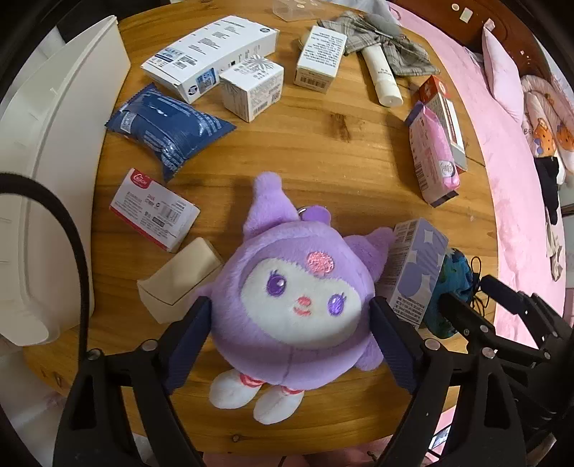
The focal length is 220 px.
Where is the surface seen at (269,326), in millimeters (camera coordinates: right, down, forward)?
(-7, 37, 92)

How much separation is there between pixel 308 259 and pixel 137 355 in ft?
0.272

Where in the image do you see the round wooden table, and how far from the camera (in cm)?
(323, 151), 17.1 cm

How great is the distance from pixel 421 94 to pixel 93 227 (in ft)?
1.272

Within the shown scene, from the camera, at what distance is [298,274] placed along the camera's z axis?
0.097 m

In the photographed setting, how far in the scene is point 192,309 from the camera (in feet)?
0.298

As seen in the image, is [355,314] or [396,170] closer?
[355,314]

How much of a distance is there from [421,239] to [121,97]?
32.0 centimetres

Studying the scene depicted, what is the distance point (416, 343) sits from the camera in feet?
0.220

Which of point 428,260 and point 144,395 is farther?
point 428,260

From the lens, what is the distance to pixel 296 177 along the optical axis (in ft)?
0.550

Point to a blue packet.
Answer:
(169,129)

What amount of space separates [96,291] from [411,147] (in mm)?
326

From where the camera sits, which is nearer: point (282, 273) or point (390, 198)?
point (282, 273)

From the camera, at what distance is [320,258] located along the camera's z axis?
0.332 ft

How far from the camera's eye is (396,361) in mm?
71

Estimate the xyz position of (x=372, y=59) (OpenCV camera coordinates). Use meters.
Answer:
(0.102, -0.210, 0.179)

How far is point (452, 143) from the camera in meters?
0.156

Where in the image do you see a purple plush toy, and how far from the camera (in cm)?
(294, 305), 9.3 cm

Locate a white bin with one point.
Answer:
[43,172]

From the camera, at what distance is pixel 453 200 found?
7.25 inches
